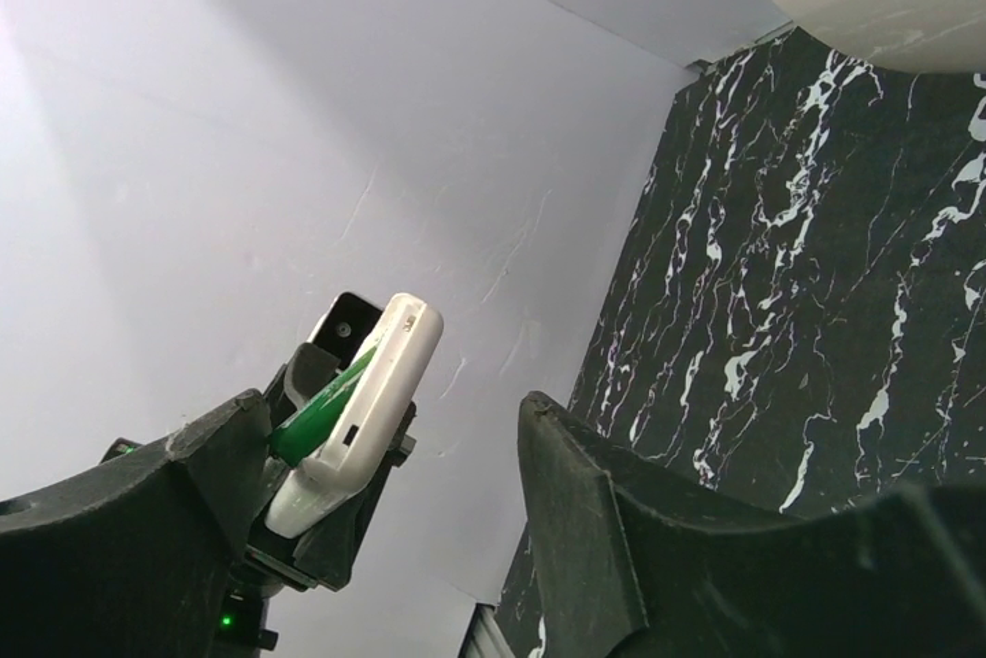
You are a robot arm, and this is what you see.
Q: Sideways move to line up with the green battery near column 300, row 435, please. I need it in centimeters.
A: 2.0 left
